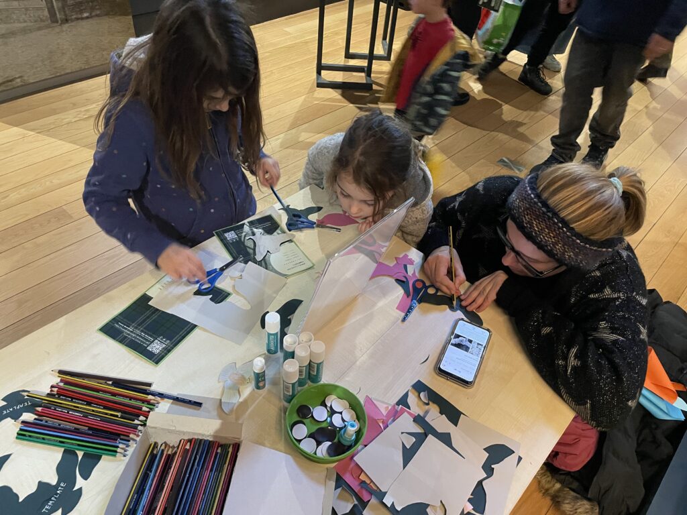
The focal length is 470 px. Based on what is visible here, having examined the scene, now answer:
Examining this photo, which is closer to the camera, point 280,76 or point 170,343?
point 170,343

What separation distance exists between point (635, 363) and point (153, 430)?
96 cm

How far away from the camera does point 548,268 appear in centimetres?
116

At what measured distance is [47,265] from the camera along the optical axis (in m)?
1.90

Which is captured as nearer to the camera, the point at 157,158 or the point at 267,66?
the point at 157,158

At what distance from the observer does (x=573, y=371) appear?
3.19ft

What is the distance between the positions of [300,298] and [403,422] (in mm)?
349

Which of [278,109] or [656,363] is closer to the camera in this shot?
[656,363]

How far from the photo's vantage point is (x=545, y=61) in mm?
3639

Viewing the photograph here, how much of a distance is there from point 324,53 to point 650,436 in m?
3.06

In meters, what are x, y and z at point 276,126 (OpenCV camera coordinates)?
(-0.39, -0.77, 2.74)

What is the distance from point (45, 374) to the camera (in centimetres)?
84

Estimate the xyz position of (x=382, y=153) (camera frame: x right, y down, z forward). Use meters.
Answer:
(0.10, -0.26, 1.17)

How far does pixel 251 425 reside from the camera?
84 centimetres

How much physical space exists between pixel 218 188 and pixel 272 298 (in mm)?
370

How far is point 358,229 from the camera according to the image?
1.25 metres

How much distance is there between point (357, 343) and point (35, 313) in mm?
1399

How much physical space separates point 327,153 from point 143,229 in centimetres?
57

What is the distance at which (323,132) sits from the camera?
2738 millimetres

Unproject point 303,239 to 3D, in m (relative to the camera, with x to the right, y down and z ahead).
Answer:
(-0.10, -0.05, 1.20)

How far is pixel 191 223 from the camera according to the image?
1253 millimetres

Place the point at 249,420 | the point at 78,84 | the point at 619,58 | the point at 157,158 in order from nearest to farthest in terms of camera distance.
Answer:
the point at 249,420 < the point at 157,158 < the point at 619,58 < the point at 78,84

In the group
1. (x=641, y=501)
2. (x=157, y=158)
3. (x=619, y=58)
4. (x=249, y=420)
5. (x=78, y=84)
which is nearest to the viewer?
(x=249, y=420)
